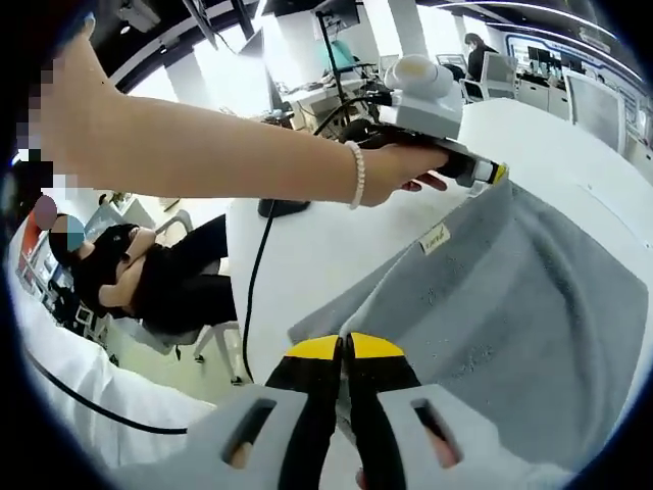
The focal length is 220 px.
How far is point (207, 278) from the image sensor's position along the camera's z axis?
1.938 feet

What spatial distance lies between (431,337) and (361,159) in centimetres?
15.4

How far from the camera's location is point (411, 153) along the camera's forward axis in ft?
0.575

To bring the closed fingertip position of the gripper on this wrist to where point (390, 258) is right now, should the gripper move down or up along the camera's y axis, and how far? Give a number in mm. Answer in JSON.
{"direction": "up", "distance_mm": 34}

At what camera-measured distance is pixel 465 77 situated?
1430mm

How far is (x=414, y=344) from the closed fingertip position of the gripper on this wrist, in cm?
6.2

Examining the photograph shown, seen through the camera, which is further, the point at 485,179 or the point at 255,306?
the point at 255,306

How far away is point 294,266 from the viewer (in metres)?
0.259

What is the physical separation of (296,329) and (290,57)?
4552 millimetres

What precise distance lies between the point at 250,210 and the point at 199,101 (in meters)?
4.006

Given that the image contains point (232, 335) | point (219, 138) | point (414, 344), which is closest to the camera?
point (219, 138)

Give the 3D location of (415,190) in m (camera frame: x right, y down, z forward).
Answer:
(0.094, -0.058, 0.242)

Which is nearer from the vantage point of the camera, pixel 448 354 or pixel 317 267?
pixel 448 354

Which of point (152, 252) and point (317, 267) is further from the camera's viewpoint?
point (152, 252)

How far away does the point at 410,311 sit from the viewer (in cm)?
16.3

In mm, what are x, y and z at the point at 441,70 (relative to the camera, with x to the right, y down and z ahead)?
(88, -142, 125)

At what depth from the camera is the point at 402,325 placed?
15.8cm

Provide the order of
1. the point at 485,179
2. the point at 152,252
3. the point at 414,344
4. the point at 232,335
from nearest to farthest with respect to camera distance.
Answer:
the point at 414,344
the point at 485,179
the point at 152,252
the point at 232,335

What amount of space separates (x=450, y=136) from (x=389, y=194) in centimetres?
8.3

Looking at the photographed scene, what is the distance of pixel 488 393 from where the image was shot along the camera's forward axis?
0.337 ft

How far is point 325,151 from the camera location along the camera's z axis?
157 mm

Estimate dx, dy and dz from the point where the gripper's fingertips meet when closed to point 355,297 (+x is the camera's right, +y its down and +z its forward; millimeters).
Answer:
(6, 1, 74)

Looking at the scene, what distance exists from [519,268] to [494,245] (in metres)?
0.039

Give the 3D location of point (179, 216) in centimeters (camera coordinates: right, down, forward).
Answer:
(-72.0, -10.1, 78.8)

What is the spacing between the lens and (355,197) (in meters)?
0.176

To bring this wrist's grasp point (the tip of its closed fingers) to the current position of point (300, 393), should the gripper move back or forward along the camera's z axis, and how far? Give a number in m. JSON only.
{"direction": "back", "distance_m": 0.069}

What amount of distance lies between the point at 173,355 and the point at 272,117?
5.322ft
